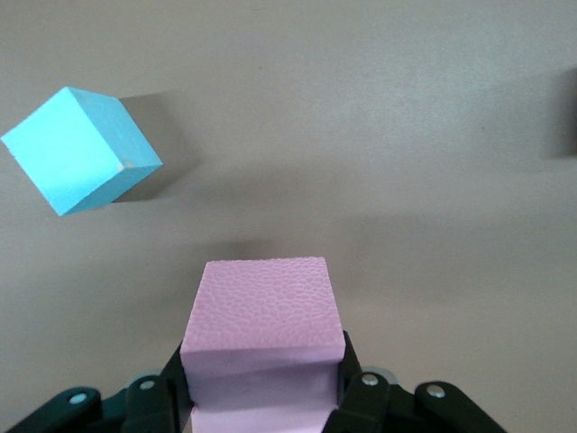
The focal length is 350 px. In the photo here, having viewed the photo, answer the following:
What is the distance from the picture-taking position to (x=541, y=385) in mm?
297

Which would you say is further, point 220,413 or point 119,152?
point 119,152

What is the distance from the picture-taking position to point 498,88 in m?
0.252

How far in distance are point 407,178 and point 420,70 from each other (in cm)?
7.9

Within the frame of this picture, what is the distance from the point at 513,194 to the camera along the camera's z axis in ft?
0.875

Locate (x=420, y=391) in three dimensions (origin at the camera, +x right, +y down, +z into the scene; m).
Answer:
(0.040, 0.053, 0.106)

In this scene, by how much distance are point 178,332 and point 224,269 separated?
0.576 feet

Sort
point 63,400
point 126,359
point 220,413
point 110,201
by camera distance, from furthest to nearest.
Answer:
point 126,359 → point 110,201 → point 220,413 → point 63,400

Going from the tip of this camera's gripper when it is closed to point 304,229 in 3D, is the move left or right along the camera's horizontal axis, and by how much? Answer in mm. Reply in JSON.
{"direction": "right", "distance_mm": 22}

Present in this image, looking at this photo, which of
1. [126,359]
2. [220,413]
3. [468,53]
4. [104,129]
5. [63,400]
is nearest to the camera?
[63,400]

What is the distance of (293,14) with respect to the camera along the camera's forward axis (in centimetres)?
25.2

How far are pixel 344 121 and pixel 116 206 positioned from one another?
7.81 inches

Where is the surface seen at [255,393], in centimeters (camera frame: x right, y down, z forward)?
(-1.3, 6.5, 12.8)

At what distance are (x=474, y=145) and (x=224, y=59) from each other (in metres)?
0.200

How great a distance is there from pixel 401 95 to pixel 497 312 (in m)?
0.193

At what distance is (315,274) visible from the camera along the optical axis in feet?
0.534

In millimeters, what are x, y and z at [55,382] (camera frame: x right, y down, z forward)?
(-224, 157, 329)

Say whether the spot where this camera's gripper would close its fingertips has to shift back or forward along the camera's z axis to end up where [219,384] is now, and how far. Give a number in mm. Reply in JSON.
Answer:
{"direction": "back", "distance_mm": 38}

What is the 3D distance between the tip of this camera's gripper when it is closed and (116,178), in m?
0.153

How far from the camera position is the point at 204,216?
0.287 m

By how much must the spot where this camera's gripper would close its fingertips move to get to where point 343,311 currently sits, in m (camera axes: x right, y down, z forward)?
(0.056, 0.020, 0.131)

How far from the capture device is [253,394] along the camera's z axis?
12.8cm

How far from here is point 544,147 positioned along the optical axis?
0.848 feet

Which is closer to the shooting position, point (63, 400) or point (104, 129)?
point (63, 400)

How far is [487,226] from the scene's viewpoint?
27.3 centimetres

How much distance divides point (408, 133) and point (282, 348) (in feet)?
0.661

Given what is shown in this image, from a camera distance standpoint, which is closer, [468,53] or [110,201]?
[468,53]
